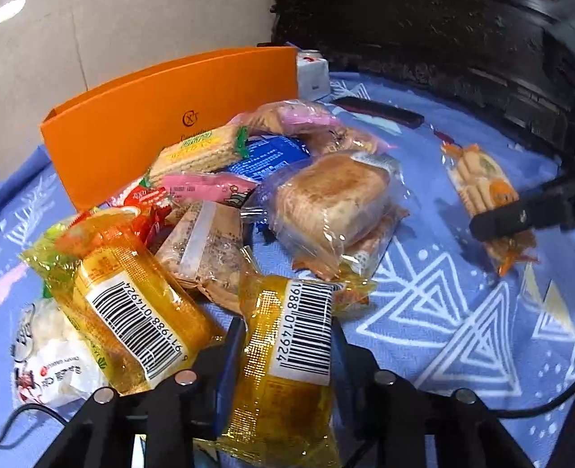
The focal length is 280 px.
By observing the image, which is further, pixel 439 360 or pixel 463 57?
pixel 463 57

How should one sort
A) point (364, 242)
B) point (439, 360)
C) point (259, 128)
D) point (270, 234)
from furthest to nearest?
point (259, 128)
point (270, 234)
point (364, 242)
point (439, 360)

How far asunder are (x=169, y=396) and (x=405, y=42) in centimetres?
67.7

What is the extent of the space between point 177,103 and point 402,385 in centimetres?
31.2

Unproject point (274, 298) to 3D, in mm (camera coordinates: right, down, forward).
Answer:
(-5, 26, 109)

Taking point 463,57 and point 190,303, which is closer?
point 190,303

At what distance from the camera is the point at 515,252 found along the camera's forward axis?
0.129 metres

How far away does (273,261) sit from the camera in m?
0.189

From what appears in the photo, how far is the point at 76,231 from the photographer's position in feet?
0.510

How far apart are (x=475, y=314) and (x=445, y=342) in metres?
0.031

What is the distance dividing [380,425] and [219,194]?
6.59 inches

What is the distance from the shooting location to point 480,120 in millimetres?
408

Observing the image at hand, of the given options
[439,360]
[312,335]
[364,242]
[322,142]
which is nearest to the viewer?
[312,335]

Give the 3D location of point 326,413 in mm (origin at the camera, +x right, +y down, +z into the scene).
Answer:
(15, 69, 90)

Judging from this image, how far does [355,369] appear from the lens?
0.080 meters

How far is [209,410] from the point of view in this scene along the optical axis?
0.061m

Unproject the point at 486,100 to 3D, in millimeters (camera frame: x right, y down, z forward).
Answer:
(362, -254, 367)

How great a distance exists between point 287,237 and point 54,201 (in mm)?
355

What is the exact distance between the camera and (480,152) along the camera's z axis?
16.4 cm

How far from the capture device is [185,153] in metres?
0.227

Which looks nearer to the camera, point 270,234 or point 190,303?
point 190,303

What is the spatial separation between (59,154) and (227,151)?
0.578 feet

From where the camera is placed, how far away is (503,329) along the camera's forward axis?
0.132 m
